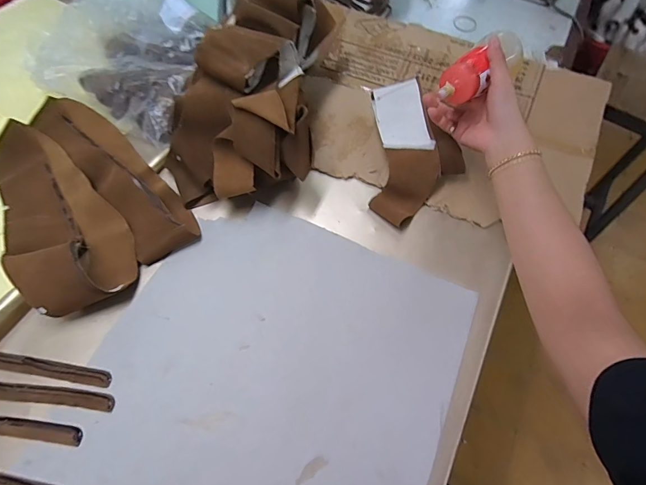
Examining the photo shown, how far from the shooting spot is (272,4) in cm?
47.9

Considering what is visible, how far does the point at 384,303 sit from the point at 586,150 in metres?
0.41

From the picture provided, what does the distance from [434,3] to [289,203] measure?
1.803ft

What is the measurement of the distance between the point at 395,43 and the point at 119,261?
56.5cm

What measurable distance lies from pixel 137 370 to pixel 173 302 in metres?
0.09

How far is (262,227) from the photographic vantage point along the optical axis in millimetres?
518

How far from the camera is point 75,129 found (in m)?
0.59

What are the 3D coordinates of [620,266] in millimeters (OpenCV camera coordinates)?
(1108, 89, 1296)

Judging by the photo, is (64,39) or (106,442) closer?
(106,442)

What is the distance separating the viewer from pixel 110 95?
1.901ft

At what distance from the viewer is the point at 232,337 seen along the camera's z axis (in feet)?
1.46

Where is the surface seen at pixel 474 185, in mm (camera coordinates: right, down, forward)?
(229, -86, 535)

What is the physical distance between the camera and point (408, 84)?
1.843 ft

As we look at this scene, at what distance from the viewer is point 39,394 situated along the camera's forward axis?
1.368ft

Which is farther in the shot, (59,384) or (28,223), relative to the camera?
(28,223)

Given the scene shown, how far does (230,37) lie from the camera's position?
17.88 inches

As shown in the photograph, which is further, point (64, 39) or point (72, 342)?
point (64, 39)

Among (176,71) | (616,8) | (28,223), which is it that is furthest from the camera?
(616,8)

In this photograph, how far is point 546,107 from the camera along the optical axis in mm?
567

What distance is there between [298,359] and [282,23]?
43.8cm

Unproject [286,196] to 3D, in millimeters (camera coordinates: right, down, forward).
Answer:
(-54, -69, 547)

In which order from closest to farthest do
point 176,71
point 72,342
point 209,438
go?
point 209,438, point 72,342, point 176,71

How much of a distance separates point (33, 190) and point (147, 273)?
0.730ft
